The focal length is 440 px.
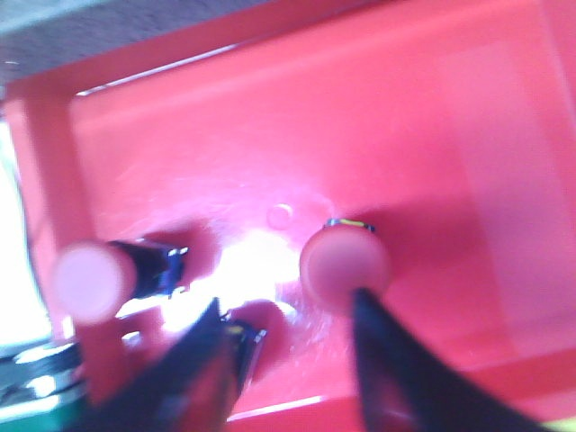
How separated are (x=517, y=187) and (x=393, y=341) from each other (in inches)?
7.55

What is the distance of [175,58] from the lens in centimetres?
25.6

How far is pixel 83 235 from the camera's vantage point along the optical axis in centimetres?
26.7

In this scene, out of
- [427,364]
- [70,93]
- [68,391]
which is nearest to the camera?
[427,364]

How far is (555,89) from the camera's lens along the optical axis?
0.242 metres

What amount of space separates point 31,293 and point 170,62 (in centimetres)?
16.6

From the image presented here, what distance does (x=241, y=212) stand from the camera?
262mm

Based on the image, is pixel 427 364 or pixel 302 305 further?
pixel 302 305

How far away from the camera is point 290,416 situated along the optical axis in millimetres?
252

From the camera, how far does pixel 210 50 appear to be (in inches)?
10.17

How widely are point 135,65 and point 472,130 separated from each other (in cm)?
19.3

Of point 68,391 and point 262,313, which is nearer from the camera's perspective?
point 68,391

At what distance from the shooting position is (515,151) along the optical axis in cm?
24.3

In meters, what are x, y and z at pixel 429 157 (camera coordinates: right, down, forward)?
(0.081, -0.027, 0.250)

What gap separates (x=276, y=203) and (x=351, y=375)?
4.17 inches

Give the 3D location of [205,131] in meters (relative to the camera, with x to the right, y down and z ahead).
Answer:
(-0.048, -0.044, 0.266)

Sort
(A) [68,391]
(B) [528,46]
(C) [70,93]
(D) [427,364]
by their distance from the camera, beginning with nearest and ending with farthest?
(D) [427,364]
(A) [68,391]
(B) [528,46]
(C) [70,93]

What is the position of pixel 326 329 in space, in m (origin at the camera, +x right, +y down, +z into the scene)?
(0.023, 0.071, 0.254)

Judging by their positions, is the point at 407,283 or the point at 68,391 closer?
the point at 68,391

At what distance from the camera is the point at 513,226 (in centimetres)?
24.2

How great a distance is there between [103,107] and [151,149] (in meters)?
0.040

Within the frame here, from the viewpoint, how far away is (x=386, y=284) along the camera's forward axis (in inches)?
7.02

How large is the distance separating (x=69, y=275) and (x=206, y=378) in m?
0.133
